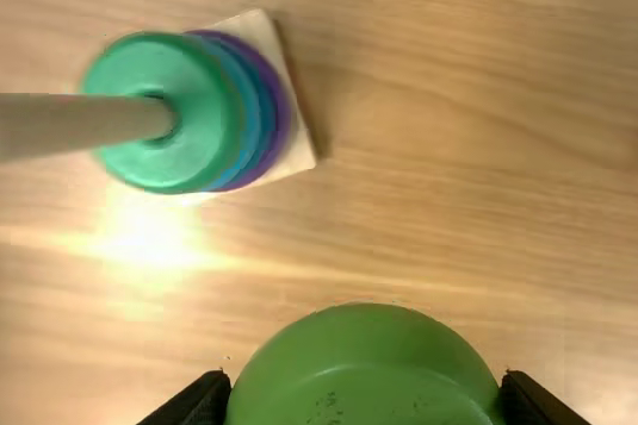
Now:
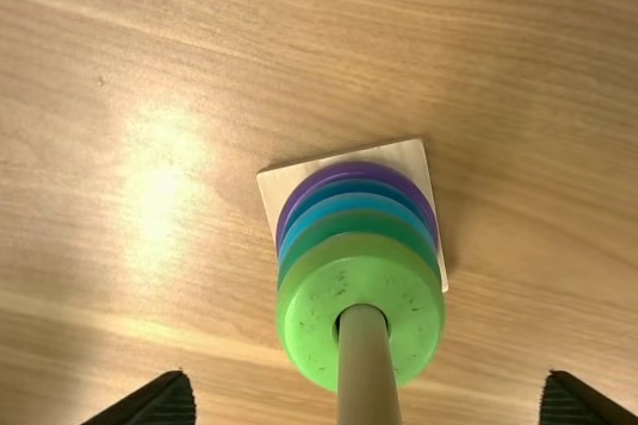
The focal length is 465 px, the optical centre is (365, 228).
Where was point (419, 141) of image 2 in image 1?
[262, 11]
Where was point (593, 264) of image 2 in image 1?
[473, 130]
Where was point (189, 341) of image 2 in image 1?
[85, 246]
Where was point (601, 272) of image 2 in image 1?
[483, 137]
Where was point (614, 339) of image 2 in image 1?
[510, 209]
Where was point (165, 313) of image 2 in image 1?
[57, 220]
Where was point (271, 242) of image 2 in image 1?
hidden
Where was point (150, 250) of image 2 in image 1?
hidden
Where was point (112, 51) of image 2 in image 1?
out of view
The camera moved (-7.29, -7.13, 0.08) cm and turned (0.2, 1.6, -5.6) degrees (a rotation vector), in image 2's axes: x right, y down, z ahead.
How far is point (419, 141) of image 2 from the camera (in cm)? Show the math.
In image 1: (262, 11)
Lens distortion: small
With the camera's turn undone = (262, 11) rotated by (-0.2, -1.6, 5.6) degrees = (270, 2)
Disparity in x = 270 - 419 = -149 px
Pixels from centre = 270 - 365 = -95 px
Depth = (focal length · move right - pixels from centre · move ahead) / disparity = (465 · (-7.29) - (-95) · 0.08) / (-149) = (-3389.85 - (-7.6)) / (-149) = -3382.25 / (-149) = 22.7 cm
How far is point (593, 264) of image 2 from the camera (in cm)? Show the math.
In image 1: (473, 130)
Lens distortion: small
With the camera's turn undone = (473, 130) rotated by (-0.2, -1.6, 5.6) degrees = (468, 143)
Disparity in x = 468 - 593 = -125 px
Pixels from centre = 468 - 365 = 103 px
Depth = (focal length · move right - pixels from centre · move ahead) / disparity = (465 · (-7.29) - 103 · 0.08) / (-125) = (-3389.85 - 8.24) / (-125) = -3398.09 / (-125) = 27.2 cm
